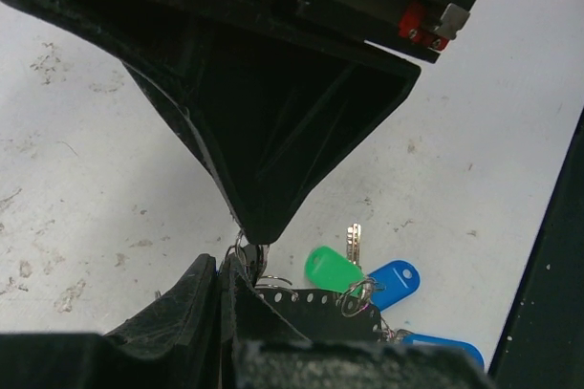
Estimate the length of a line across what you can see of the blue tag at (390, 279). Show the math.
Actual span: about 2.1 cm
Opposite edges: (383, 266), (401, 298)
Span in the image = sqrt((401 - 383)^2 + (298 - 266)^2) = 37 px
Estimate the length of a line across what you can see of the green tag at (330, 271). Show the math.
Actual span: about 2.9 cm
Opposite edges: (310, 255), (349, 286)
Span in the image = sqrt((349 - 310)^2 + (286 - 255)^2) = 50 px
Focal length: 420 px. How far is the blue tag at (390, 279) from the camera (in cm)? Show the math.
Depth = focal length * actual span / span in the image = 420 * 2.1 / 37 = 23.8 cm
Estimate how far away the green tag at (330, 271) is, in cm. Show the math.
Depth = focal length * actual span / span in the image = 420 * 2.9 / 50 = 24.4 cm
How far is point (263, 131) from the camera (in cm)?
11.9
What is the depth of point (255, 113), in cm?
11.3
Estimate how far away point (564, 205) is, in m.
0.278
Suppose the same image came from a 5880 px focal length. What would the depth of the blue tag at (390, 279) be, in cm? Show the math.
Depth = focal length * actual span / span in the image = 5880 * 2.1 / 37 = 333.7 cm
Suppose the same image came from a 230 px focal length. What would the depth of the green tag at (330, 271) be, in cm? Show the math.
Depth = focal length * actual span / span in the image = 230 * 2.9 / 50 = 13.3 cm
